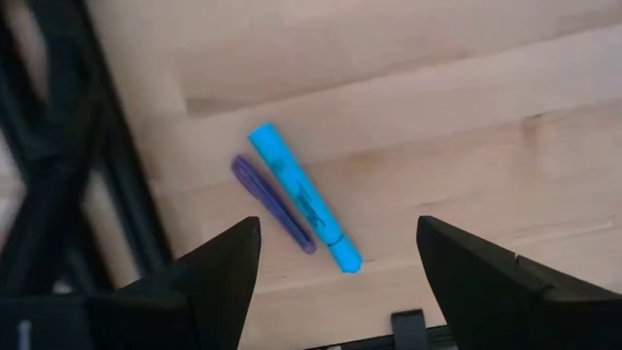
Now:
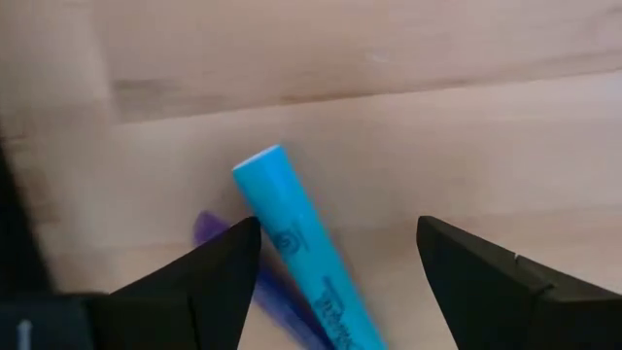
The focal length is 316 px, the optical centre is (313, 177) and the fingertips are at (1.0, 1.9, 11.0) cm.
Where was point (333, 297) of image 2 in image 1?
[304, 193]
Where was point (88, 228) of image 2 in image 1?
[176, 180]
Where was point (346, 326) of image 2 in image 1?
[312, 208]
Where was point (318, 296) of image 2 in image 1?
[296, 191]
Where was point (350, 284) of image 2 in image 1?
[313, 189]
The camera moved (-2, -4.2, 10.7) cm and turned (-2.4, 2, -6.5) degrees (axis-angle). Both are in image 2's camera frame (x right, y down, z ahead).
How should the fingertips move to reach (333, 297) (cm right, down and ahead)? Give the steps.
Match in image 1: (304, 193)
Lens distortion: small
Corrected for the turn = (304, 193) rotated by (2.4, -2, 6.5) degrees = (292, 178)
Shift in y = 178 - 297 = -119 px
Pixels from centre = 178 - 177 = 1 px
Depth = (focal length · move down - pixels from centre · move ahead) / shift = (316 · (-4.2) - 1 · 10.7) / (-119) = (-1327.2 - 10.7) / (-119) = -1337.9 / (-119) = 11.2 cm
Right of the camera = (x - centre x) · depth / focal length = (333 - 313) · 11.2 / 316 = 0.7 cm
Down from the camera = (y - centre y) · depth / focal length = (297 - 177) · 11.2 / 316 = 4.3 cm
Offset = (right, down, depth) - fingertips = (0.7, 4.3, 11.2) - (1.0, 1.9, 11.0) = (-0.3, 2.4, 0.2) cm
Between the fingers? no
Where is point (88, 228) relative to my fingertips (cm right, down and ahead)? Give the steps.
Match in image 1: (176, 180)
Lens distortion: small
Corrected for the turn = (176, 180) rotated by (2.4, -2, 6.5) degrees = (164, 150)
Shift in y = 150 - 228 = -78 px
Pixels from centre = 150 - 177 = -27 px
Depth = (focal length · move down - pixels from centre · move ahead) / shift = (316 · (-4.2) - (-27) · 10.7) / (-78) = (-1327.2 - (-288.9)) / (-78) = -1038.3 / (-78) = 13.3 cm
Right of the camera = (x - centre x) · depth / focal length = (88 - 313) · 13.3 / 316 = -9.5 cm
Down from the camera = (y - centre y) · depth / focal length = (228 - 177) · 13.3 / 316 = 2.1 cm
Offset = (right, down, depth) - fingertips = (-9.5, 2.1, 13.3) - (1.0, 1.9, 11.0) = (-10.5, 0.2, 2.3) cm
Between the fingers? no
